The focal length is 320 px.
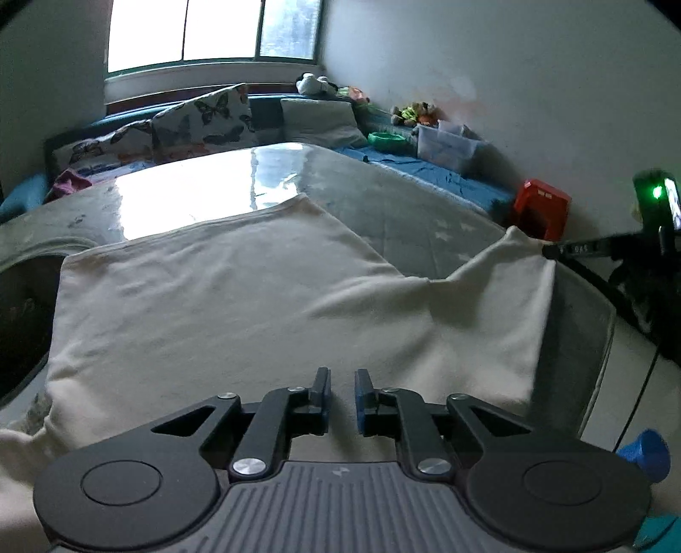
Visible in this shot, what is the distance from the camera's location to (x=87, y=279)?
0.203 metres

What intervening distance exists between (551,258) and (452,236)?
0.130 m

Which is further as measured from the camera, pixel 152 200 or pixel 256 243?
pixel 152 200

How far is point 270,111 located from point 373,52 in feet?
3.535

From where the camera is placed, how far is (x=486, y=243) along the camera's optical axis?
35.2 centimetres

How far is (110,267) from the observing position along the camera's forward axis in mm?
221

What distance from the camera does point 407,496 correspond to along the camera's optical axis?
54 mm

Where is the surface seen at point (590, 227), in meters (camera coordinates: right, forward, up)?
(1.450, 1.380, 0.417)

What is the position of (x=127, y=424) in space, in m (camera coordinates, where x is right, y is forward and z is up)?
(-0.110, 0.123, -0.064)

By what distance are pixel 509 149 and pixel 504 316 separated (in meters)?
1.880

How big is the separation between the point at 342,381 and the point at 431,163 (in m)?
1.939

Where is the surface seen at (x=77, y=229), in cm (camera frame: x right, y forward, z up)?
(-33.0, 27.7, 8.7)

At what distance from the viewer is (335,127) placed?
1.940 metres

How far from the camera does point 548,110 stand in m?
1.283

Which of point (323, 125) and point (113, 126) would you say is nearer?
point (113, 126)

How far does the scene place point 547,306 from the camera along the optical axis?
0.809ft

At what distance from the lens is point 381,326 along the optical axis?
0.682ft

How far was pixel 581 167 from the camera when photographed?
4.215ft

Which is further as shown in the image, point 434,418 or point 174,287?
point 174,287

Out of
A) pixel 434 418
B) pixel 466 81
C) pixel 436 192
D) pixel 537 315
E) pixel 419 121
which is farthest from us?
pixel 419 121

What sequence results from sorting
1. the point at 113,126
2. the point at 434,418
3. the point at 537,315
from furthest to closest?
1. the point at 113,126
2. the point at 537,315
3. the point at 434,418

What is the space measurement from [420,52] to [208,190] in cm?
220.6

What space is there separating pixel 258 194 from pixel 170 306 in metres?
0.229
